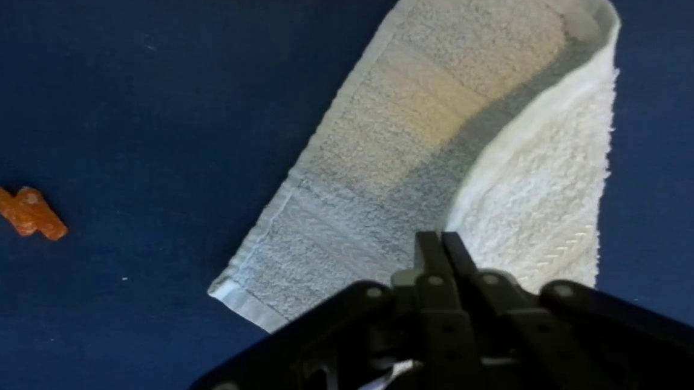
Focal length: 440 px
[INFO] the spot at pixel (657, 93) camera range: 20.5 centimetres
[INFO] the spot at pixel (363, 254) distance from viewpoint: 23.3 centimetres
[INFO] less depth (the spot at pixel (188, 318) vs the spot at pixel (142, 40)): The spot at pixel (142, 40)
